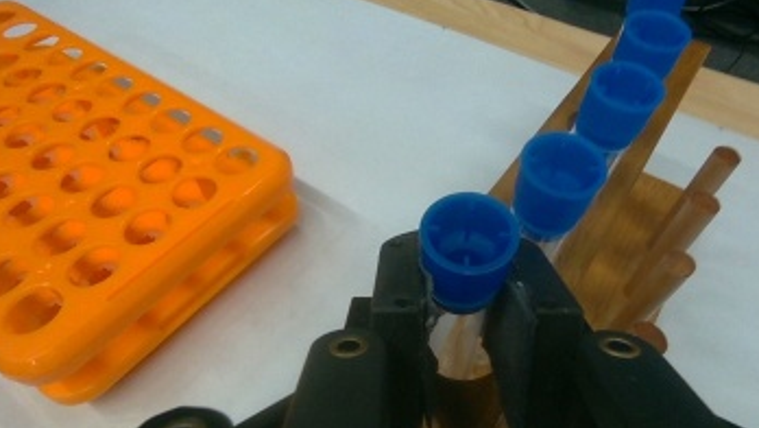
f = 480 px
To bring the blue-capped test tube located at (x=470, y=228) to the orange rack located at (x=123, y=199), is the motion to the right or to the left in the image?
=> left
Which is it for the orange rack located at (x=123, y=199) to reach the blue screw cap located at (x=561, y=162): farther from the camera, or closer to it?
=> closer
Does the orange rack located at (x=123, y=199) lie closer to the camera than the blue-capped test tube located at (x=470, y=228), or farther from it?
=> farther
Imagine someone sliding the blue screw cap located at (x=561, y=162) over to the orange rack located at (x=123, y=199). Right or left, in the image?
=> left
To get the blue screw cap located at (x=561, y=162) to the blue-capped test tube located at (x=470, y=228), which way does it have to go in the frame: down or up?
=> down
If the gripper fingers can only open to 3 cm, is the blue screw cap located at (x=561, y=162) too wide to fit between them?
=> No.
